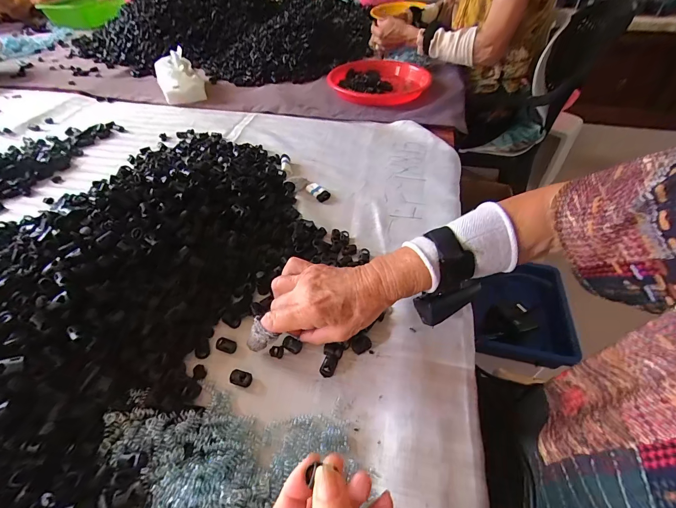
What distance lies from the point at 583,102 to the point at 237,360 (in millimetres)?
1055

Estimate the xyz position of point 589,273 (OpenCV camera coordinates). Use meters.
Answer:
(0.213, 0.016, 0.276)

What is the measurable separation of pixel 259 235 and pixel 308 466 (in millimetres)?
277

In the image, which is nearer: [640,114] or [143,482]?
[143,482]

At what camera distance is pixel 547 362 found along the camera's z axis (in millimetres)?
595

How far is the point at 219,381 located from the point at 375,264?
193 millimetres

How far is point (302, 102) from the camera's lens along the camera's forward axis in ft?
2.385

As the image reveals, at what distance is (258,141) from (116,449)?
0.534 meters

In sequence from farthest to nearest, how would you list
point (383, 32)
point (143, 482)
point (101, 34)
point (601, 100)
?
point (101, 34) > point (601, 100) > point (383, 32) > point (143, 482)

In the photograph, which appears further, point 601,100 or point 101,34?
point 101,34

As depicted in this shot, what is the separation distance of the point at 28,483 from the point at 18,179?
0.525 meters

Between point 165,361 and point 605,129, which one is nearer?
point 165,361

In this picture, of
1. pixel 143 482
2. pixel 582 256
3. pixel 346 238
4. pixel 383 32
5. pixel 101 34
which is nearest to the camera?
pixel 143 482

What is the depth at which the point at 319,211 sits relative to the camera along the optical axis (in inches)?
19.13

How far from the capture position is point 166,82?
2.347 feet

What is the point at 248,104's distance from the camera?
73.0 centimetres

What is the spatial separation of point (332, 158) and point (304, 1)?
2.399 ft

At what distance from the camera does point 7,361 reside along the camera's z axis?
0.810 ft

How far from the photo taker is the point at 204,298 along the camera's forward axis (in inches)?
14.00

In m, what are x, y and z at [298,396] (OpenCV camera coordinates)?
(-0.038, 0.138, 0.316)

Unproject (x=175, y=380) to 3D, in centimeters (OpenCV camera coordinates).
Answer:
(-15.2, 11.8, 30.4)

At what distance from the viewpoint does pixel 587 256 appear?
264mm

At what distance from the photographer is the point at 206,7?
931mm
